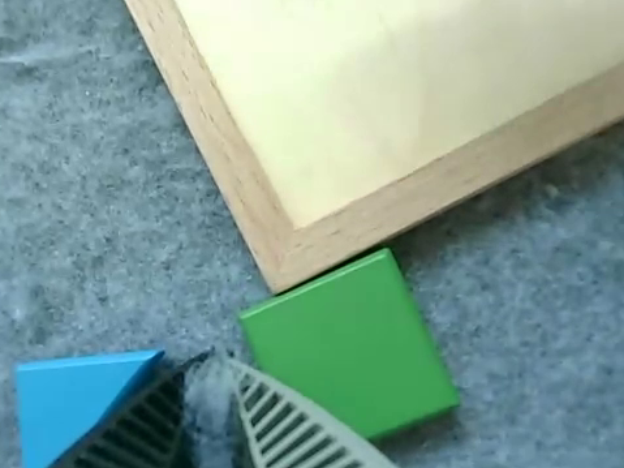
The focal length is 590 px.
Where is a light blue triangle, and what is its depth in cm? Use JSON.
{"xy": [74, 391], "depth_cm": 12.9}
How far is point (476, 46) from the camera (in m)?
0.125
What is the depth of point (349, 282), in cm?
12.1
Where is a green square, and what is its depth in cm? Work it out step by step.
Pixel: (349, 351)
Endpoints: (313, 280), (382, 436)
Span in the image = sqrt((382 - 313)^2 + (436 - 280)^2) = 171 px
Actual span ≈ 3.4 cm
Distance from the camera = focal length * actual span / span in the image = 590 * 3.4 / 171 = 11.7 cm
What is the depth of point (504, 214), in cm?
12.5
